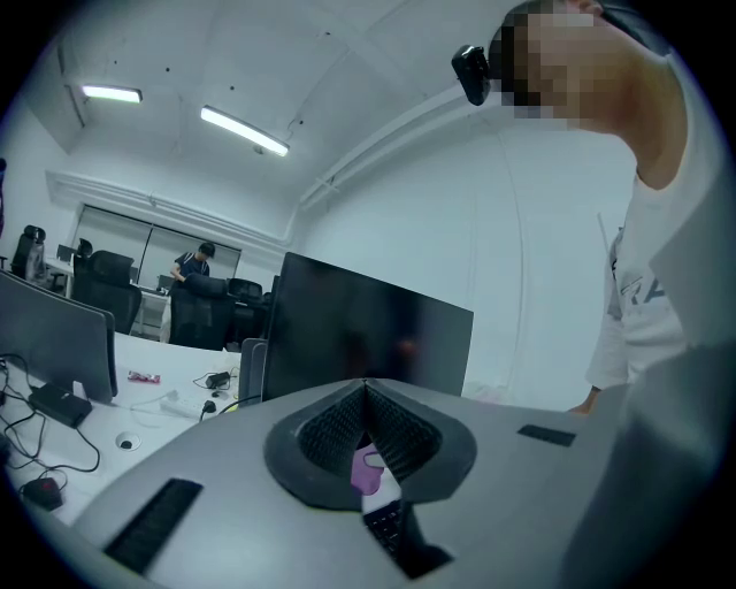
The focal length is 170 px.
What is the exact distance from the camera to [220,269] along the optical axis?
2.680m

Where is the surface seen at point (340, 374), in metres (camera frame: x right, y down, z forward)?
(-0.041, 0.142, 0.289)

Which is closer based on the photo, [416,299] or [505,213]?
[416,299]

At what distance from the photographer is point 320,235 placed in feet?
9.478

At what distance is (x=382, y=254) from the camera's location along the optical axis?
1692 millimetres

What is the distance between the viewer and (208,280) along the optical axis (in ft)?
3.679

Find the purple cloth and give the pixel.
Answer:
(369, 469)

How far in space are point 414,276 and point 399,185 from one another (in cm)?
111.2

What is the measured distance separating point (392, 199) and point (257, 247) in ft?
8.777

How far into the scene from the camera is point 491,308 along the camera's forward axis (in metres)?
0.901

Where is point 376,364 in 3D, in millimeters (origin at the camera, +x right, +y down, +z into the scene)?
(25, 139, 329)

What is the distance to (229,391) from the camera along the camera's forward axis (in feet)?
1.657

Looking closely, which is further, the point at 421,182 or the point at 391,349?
the point at 421,182

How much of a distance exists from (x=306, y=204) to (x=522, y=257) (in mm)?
3249

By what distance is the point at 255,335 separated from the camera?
143.9 cm

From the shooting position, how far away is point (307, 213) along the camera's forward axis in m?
3.344

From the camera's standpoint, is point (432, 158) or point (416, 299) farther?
point (432, 158)

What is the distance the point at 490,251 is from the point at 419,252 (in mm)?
558
